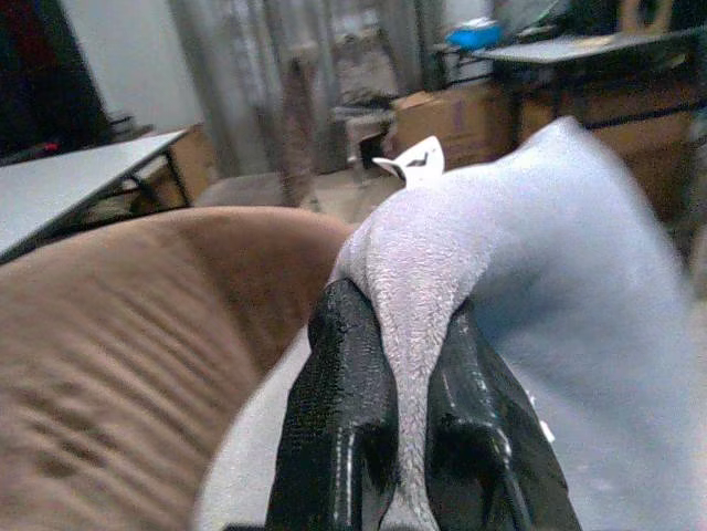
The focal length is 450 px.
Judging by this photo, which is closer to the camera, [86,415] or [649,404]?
[649,404]

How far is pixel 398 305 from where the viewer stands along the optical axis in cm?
7.1

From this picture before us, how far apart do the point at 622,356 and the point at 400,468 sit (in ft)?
0.262

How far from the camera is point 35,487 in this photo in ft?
1.356

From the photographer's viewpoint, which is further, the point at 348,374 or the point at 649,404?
the point at 649,404

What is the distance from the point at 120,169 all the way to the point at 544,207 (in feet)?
3.701

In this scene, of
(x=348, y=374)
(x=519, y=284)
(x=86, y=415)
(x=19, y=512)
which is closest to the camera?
(x=348, y=374)

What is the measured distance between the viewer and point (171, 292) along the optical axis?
0.658 metres

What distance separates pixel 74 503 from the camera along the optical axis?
1.399ft

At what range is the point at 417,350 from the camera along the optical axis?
68 mm

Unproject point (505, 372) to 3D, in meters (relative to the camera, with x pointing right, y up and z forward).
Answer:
(0.022, -0.016, 0.067)

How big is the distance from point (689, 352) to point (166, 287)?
25.60 inches

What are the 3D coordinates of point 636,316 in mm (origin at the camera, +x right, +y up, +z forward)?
(73, -13, 118)

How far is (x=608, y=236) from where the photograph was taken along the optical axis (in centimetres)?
12.3

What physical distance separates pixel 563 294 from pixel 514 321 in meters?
0.016

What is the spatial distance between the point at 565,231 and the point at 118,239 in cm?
68.4

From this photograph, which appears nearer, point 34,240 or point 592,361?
point 592,361

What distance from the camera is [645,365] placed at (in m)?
0.115

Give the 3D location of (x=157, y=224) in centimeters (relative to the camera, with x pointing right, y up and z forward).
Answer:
(-31.1, 6.7, 70.7)

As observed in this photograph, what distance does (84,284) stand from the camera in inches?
23.23

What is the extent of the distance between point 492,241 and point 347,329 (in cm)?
3.5

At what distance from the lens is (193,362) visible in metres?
0.636

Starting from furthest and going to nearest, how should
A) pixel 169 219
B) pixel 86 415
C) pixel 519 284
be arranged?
pixel 169 219 → pixel 86 415 → pixel 519 284
